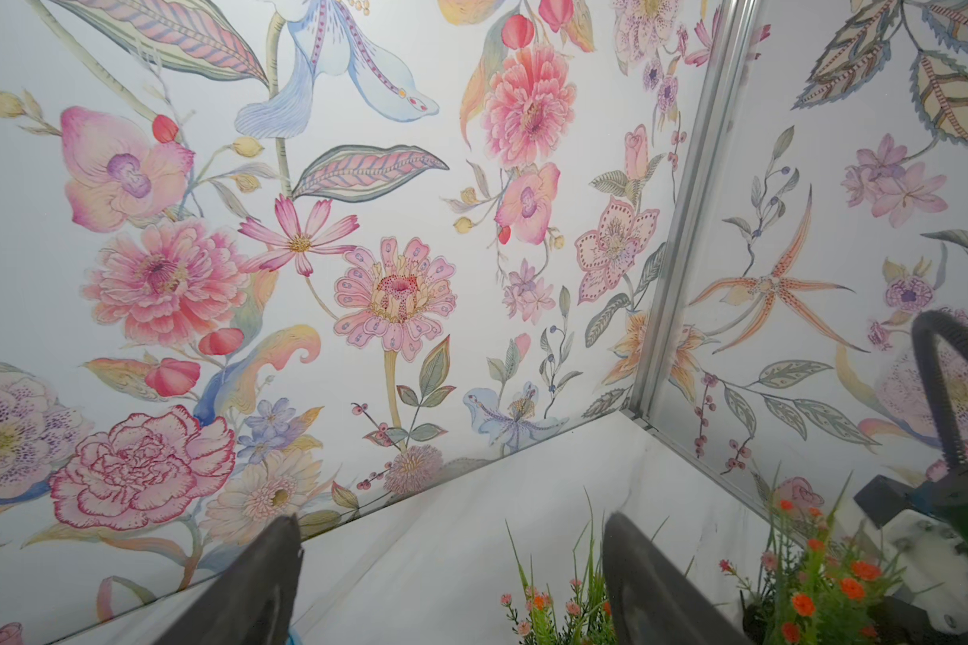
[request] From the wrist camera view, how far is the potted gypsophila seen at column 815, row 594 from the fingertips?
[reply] 28.0 centimetres
